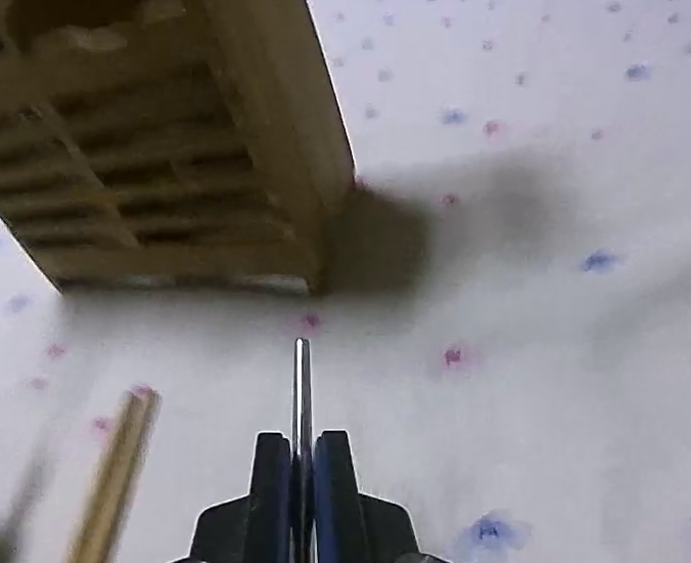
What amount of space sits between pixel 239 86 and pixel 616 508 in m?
0.156

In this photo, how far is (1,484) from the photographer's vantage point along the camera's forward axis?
0.204 m

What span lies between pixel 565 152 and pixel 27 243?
24.0 cm

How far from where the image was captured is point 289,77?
0.202 metres

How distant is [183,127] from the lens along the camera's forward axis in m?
0.190

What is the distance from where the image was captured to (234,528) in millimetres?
89

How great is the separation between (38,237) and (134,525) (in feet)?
0.460

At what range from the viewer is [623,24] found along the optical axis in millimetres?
315

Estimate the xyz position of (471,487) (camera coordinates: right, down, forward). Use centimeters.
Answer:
(3.5, 5.6, 16.4)

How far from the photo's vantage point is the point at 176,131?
19.1 cm

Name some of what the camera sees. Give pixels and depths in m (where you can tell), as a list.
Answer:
- thin metal chopstick (298, 385)
- holder (169, 160): 0.202 m

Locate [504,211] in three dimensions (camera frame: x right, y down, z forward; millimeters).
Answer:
(61, -27, 235)

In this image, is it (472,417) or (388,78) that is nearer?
(472,417)

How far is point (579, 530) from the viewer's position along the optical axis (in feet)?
0.480

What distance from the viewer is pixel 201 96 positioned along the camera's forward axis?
0.584ft

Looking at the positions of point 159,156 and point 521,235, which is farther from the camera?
point 521,235

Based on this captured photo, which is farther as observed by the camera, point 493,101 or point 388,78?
point 388,78

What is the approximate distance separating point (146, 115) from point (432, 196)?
0.391 feet
